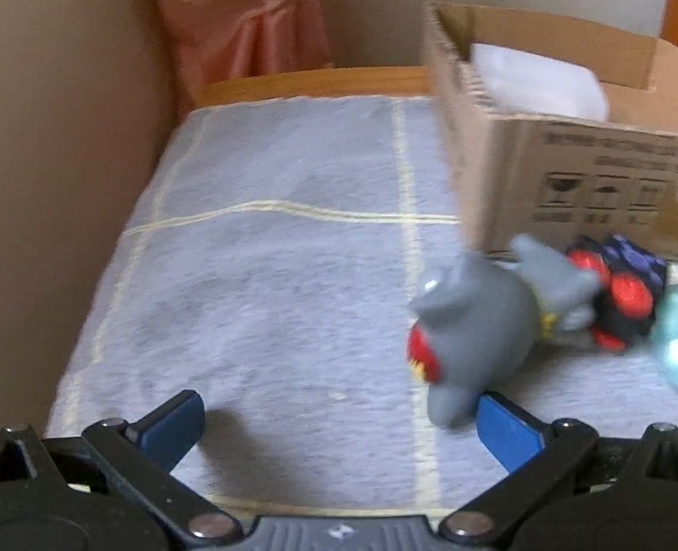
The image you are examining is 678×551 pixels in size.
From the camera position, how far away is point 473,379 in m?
0.134

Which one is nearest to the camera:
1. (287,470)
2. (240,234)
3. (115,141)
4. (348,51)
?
(287,470)

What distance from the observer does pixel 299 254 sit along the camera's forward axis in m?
0.210

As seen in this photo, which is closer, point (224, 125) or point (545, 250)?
point (545, 250)

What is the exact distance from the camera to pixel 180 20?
53.0 centimetres

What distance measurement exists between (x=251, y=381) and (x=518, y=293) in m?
0.103

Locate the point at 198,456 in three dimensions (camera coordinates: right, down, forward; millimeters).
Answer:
(-51, 65, 144)

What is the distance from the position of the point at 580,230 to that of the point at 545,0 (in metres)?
0.808

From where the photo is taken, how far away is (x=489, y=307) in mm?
131

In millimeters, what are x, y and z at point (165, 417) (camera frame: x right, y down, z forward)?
(-47, 38, 109)

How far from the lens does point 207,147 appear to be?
0.289 m

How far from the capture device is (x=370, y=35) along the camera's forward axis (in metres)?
0.821

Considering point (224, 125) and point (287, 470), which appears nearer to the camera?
point (287, 470)

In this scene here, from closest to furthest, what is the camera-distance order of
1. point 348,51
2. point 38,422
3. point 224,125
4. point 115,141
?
1. point 224,125
2. point 38,422
3. point 115,141
4. point 348,51

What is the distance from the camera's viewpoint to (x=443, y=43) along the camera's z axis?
0.231 m

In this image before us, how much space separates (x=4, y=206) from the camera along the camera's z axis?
1.085ft

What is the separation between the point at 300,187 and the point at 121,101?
0.414m

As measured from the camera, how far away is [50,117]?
0.379m

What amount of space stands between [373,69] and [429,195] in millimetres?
204

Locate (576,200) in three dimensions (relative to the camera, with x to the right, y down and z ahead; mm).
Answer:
(106, -35, 175)

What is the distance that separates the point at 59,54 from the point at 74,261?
24.1cm

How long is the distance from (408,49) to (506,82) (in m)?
0.721

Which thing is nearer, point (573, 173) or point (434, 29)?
point (573, 173)
